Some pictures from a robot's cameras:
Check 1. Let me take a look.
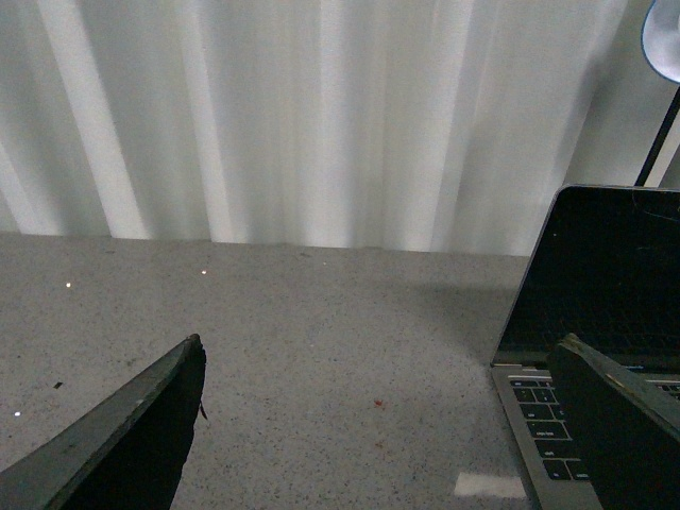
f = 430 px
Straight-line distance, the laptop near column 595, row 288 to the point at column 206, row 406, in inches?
14.2
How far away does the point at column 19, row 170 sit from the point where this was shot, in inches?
23.1
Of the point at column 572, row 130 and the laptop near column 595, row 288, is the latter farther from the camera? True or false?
False.
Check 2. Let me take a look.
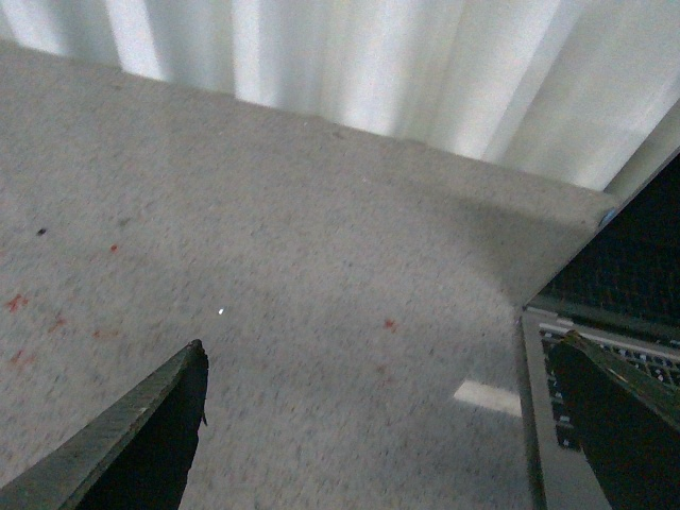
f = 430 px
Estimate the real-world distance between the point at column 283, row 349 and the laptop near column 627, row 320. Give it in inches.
11.3
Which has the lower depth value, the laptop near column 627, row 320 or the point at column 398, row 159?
laptop near column 627, row 320
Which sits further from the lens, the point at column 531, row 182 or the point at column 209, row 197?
point at column 531, row 182
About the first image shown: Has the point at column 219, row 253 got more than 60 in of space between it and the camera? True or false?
False.
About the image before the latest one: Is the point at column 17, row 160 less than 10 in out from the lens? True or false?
False.
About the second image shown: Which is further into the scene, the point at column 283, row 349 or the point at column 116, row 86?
point at column 116, row 86
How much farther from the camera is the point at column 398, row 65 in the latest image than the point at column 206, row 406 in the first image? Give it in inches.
3.7
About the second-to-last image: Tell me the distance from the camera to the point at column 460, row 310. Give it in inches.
20.4
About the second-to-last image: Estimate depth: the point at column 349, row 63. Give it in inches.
19.8
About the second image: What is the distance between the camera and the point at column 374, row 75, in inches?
19.1
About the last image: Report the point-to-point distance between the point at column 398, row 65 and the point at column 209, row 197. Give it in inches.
10.1
